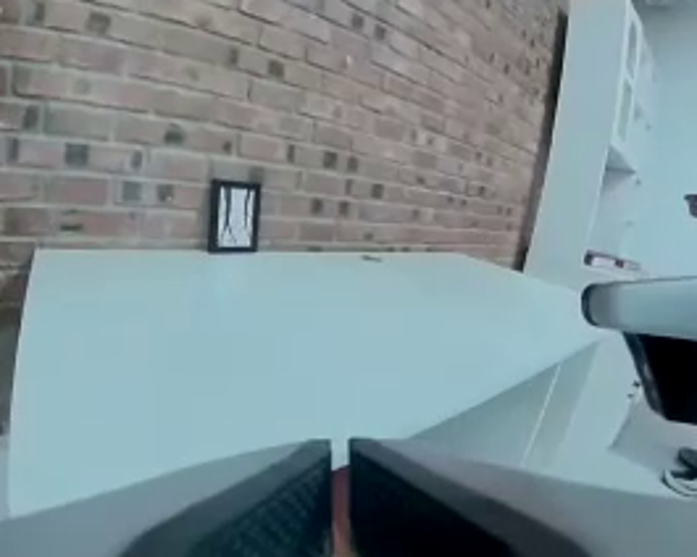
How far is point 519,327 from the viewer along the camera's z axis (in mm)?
670

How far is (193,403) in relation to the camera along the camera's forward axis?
1.029 feet

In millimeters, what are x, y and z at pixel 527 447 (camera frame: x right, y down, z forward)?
(405, 388, 836)

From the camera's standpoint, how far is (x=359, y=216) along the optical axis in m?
1.064

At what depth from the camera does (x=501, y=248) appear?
1.644 m

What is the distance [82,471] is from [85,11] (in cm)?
70.7

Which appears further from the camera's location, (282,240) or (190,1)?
(282,240)

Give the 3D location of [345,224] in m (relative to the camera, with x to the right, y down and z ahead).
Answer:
(-0.006, -0.143, 1.041)

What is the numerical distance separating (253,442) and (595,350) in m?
0.991

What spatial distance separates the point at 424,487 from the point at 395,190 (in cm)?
109.3

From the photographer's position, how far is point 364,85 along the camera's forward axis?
942 millimetres

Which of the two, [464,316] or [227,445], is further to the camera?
[464,316]

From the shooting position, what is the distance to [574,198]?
1.509m

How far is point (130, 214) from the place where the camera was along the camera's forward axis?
68.2 cm

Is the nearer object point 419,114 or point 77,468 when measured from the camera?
point 77,468

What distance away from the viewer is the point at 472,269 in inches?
44.42

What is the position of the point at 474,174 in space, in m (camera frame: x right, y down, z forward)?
(0.456, -0.370, 1.368)

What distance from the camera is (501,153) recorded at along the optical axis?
1.448 m

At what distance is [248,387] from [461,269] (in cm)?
86.3

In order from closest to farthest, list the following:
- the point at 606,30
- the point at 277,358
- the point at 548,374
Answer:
the point at 277,358, the point at 548,374, the point at 606,30

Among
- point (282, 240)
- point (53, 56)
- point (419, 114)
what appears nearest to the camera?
point (53, 56)

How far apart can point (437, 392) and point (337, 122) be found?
73.1 cm

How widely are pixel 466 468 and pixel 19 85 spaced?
2.553 feet
